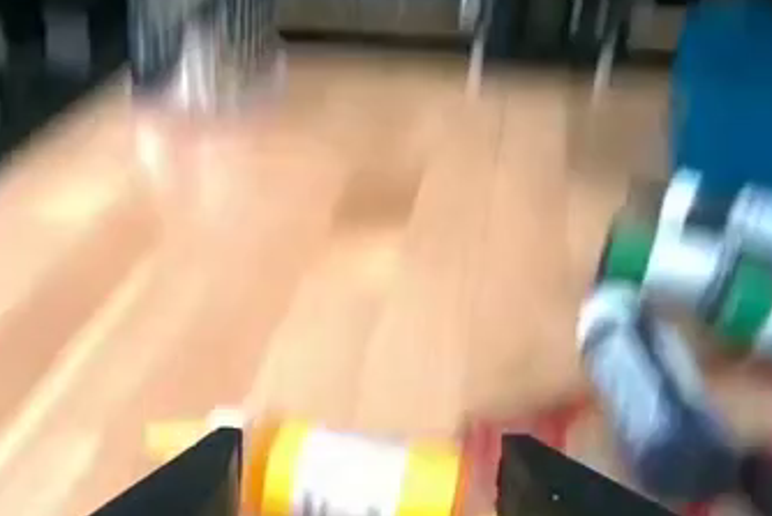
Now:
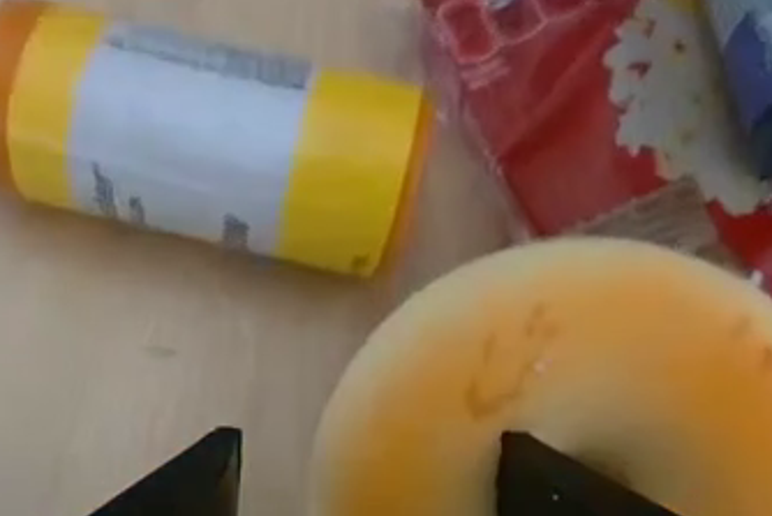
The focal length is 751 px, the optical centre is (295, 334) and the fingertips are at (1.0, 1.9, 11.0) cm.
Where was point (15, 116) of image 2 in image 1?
[267, 479]
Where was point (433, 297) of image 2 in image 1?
out of view
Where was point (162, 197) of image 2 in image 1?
[336, 513]
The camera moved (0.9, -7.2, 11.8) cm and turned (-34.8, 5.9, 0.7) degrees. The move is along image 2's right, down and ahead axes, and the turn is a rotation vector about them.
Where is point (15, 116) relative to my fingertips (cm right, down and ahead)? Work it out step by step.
In image 1: (267, 479)
Lens distortion: small
Without the rotation = (267, 479) rotated by (34.8, -5.9, -0.7) degrees = (180, 1)
Disparity in x = 180 - 15 = 165 px
Pixels from centre = 180 - 295 = -115 px
Depth = (focal length × move right - pixels from centre × move ahead) / disparity = (751 × 0.9 - (-115) × 11.8) / 165 = (675.9 - (-1357)) / 165 = 2032.9 / 165 = 12.3 cm
Right of the camera = (x - centre x) × depth / focal length = (15 - 295) × 12.3 / 751 = -4.6 cm
Down from the camera = (y - centre y) × depth / focal length = (116 - 334) × 12.3 / 751 = -3.6 cm
Offset = (right, down, depth) - fingertips = (-4.6, -3.6, 12.3) - (1.0, 1.9, 11.0) = (-5.6, -5.5, 1.3) cm
Between the fingers? no
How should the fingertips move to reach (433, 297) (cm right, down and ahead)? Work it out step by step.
In image 1: out of view, so can't triangulate
Depth ≈ 11.0 cm
Right of the camera = (x - centre x) × depth / focal length = (433 - 295) × 11.0 / 751 = 2.0 cm
Down from the camera = (y - centre y) × depth / focal length = (297 - 334) × 11.0 / 751 = -0.5 cm
Offset = (right, down, depth) - fingertips = (2.0, -0.5, 11.0) - (1.0, 1.9, 11.0) = (1.0, -2.4, 0.0) cm
Between the fingers? no
